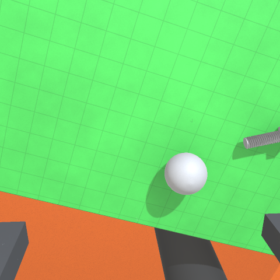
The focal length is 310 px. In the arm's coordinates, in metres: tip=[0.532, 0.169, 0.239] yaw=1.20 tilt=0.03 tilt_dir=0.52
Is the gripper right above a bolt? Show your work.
Bolt: pixel (273, 137)
Spot straight below the gripper: (125, 113)
Error right in the image ≈ 0.142 m
Error up in the image ≈ -0.024 m
Image right, in the arm's axes = (cos(yaw), sin(yaw)) = (cos(1.20), sin(1.20)) = (0.362, 0.932)
Image up, in the arm's axes = (-sin(yaw), cos(yaw)) = (-0.932, 0.362)
Move = error right × image right + error up × image up = 0.142 × (0.362, 0.932) + (-0.024) × (-0.932, 0.362) = (0.074, 0.124) m
Goal = tip + move = (0.532, 0.169) + (0.074, 0.124) = (0.606, 0.293) m
Distance to move = √(0.074² + 0.124²) = 0.144 m
Lined up (within 0.02 m)? 0.144 ≥ 0.02, so no
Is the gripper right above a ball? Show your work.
Ball: pixel (185, 173)
Spot straight below the gripper: (125, 113)
Error right in the image ≈ 0.052 m
Error up in the image ≈ -0.047 m
Image right, in the arm's axes = (cos(yaw), sin(yaw)) = (cos(1.20), sin(1.20)) = (0.362, 0.932)
Image up, in the arm's axes = (-sin(yaw), cos(yaw)) = (-0.932, 0.362)
Move = error right × image right + error up × image up = 0.052 × (0.362, 0.932) + (-0.047) × (-0.932, 0.362) = (0.063, 0.031) m
Goal = tip + move = (0.532, 0.169) + (0.063, 0.031) = (0.595, 0.200) m
Distance to move = √(0.063² + 0.031²) = 0.070 m
Lined up (within 0.02 m)? 0.070 ≥ 0.02, so no
